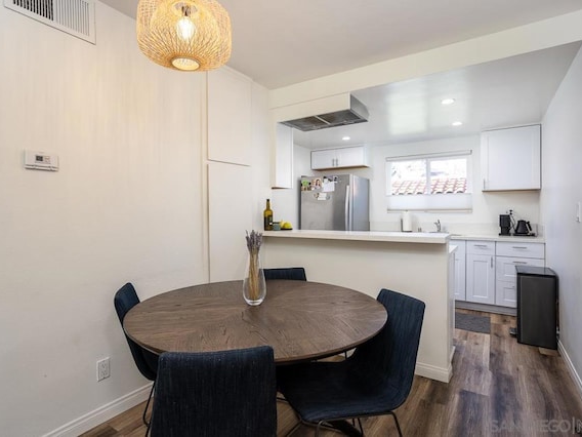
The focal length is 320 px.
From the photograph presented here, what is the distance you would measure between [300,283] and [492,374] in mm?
1669

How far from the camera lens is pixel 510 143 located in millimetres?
3996

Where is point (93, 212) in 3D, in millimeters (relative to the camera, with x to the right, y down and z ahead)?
(-1159, -33, 1843)

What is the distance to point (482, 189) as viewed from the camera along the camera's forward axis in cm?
427

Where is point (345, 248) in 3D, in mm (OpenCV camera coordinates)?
(474, 263, 2778)

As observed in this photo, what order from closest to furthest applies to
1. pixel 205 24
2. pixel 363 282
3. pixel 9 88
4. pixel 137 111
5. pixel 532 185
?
pixel 205 24, pixel 9 88, pixel 137 111, pixel 363 282, pixel 532 185

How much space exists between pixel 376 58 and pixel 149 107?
1.80m

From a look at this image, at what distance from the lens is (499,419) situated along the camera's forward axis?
1.89 metres

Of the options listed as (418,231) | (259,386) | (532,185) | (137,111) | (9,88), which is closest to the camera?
(259,386)

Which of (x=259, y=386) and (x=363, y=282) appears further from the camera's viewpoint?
(x=363, y=282)

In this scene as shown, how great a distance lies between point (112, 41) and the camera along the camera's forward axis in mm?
1938

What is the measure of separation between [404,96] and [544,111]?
174 cm

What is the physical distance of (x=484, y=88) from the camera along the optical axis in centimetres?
277

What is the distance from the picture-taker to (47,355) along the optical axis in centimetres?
164

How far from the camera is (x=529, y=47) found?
2136 millimetres

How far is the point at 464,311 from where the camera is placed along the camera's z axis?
13.3ft

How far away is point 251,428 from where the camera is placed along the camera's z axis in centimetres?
95

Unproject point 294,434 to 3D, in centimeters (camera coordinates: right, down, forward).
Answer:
(2, 120, 177)

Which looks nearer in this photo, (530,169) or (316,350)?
(316,350)

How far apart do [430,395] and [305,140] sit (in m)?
3.43

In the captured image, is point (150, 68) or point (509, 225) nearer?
point (150, 68)

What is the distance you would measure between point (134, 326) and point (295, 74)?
8.09ft

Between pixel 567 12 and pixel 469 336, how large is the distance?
270 centimetres
